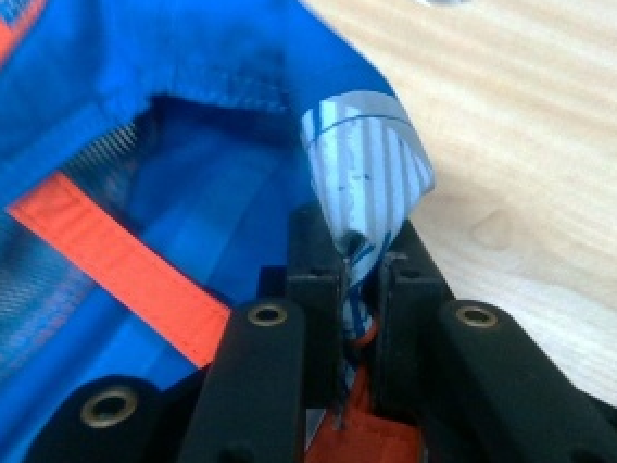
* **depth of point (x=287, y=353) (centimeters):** 6.2
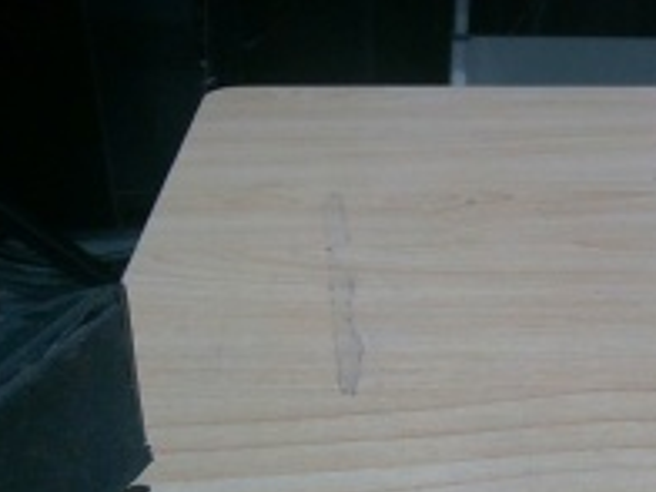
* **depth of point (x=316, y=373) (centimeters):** 22.6
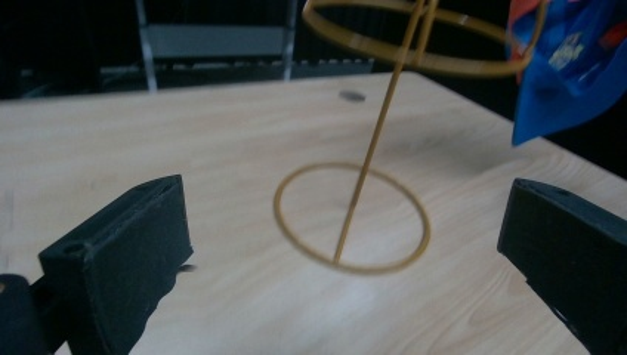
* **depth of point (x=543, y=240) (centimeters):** 7.8
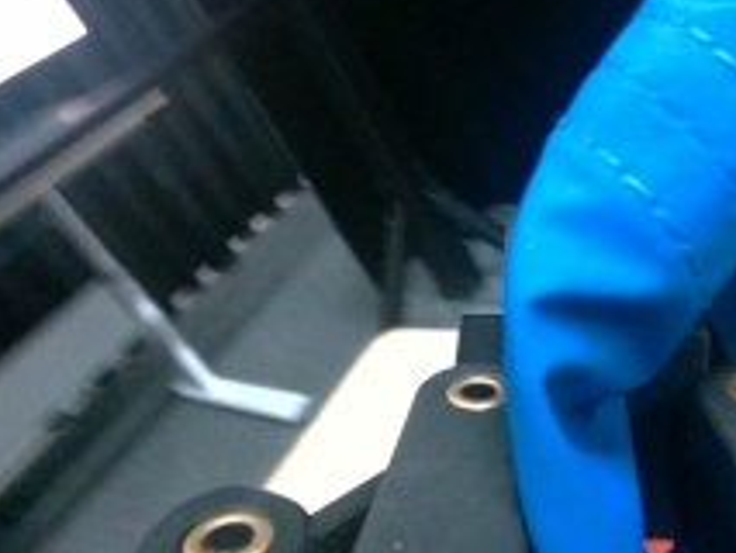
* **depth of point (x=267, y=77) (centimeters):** 142.8
